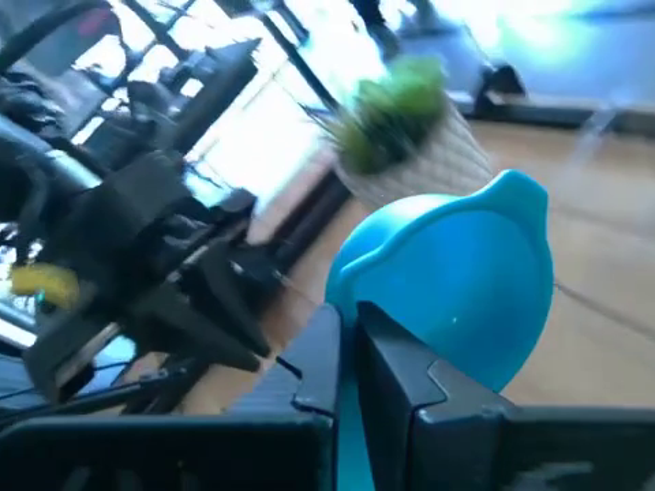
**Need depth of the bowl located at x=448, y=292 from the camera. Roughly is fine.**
From where the picture was taken, the bowl located at x=448, y=292 is about 0.13m away.

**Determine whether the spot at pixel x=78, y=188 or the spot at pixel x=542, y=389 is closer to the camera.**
Between the spot at pixel x=542, y=389 and the spot at pixel x=78, y=188, the nearer to the camera turns out to be the spot at pixel x=78, y=188.

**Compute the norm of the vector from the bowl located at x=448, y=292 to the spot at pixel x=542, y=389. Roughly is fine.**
The real-world distance between the bowl located at x=448, y=292 and the spot at pixel x=542, y=389 is approximately 0.26m.

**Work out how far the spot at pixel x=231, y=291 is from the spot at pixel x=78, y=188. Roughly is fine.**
The vector from the spot at pixel x=231, y=291 to the spot at pixel x=78, y=188 has a length of 0.12m.

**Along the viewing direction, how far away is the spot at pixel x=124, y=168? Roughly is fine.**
Along the camera's viewing axis, the spot at pixel x=124, y=168 is 0.23m out.

